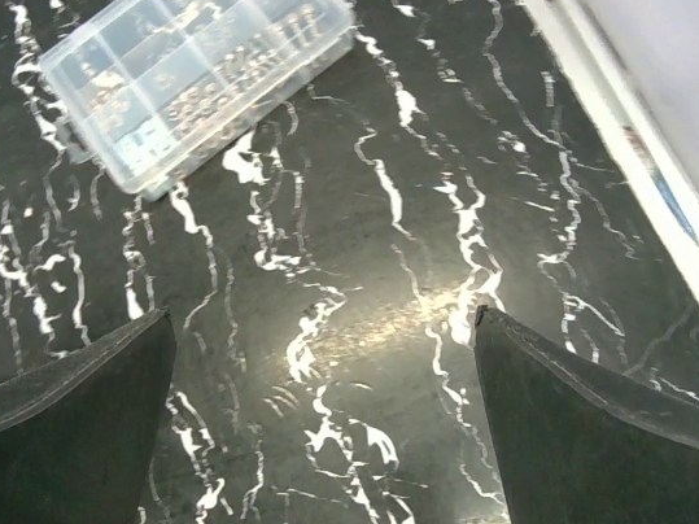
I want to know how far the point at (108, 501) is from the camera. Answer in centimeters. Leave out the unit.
10.4
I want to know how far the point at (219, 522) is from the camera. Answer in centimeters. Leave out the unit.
35.6
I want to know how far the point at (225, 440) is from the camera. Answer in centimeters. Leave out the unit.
36.7
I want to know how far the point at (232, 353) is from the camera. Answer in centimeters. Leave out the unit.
38.0
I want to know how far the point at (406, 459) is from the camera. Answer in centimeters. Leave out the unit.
35.2
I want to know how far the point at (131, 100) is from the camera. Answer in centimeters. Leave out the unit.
39.6
